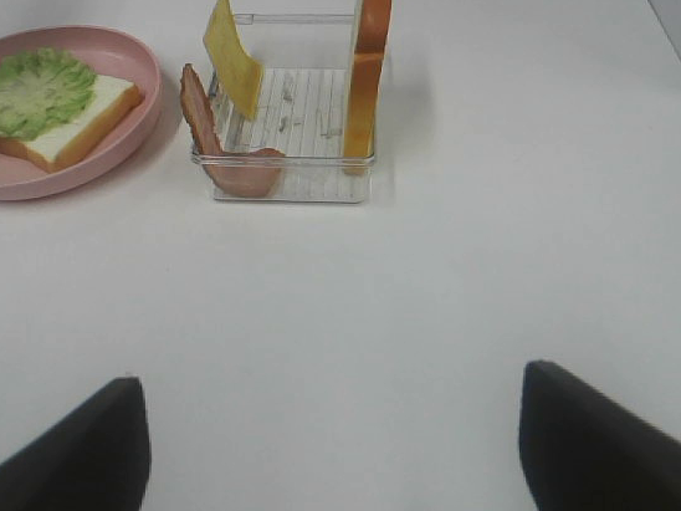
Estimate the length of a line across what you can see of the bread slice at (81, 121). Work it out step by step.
Physical size ≈ 11.0 cm
Opposite edges: (16, 156), (138, 91)
Apparent size = √((138 - 16)² + (156 - 91)²) = 138 px
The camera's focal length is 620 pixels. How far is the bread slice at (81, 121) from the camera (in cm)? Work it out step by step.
Distance = focal length × physical size / apparent size = 620 × 11.0 / 138 = 49.4 cm
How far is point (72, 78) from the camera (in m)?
0.52
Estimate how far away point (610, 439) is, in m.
0.09
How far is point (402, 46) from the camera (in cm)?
59.4
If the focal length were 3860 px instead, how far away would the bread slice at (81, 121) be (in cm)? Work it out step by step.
Distance = focal length × physical size / apparent size = 3860 × 11.0 / 138 = 307.7 cm
